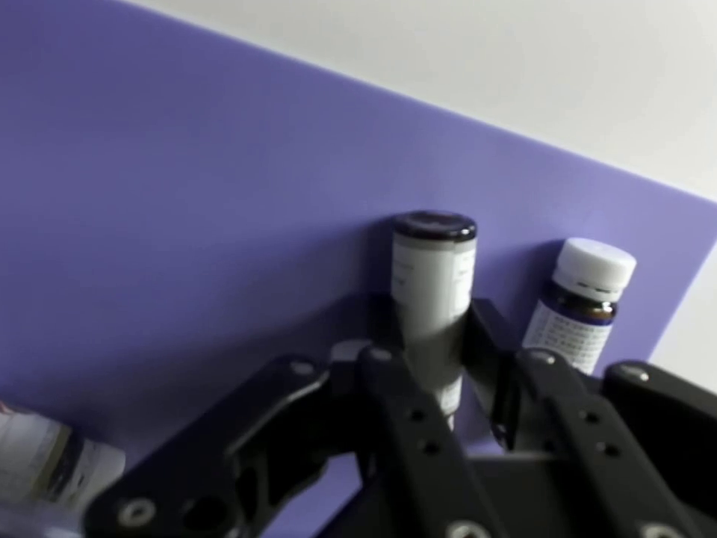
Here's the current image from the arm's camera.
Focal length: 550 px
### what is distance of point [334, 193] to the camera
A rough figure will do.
0.16 meters

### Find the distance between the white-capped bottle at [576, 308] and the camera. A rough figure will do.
0.18 meters

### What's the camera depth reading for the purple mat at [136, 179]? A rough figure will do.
0.14 meters

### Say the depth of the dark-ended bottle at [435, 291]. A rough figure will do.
0.16 meters

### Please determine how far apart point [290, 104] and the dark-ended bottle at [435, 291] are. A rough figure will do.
0.07 meters

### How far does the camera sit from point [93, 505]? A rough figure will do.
0.08 meters

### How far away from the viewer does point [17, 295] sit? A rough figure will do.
0.15 meters

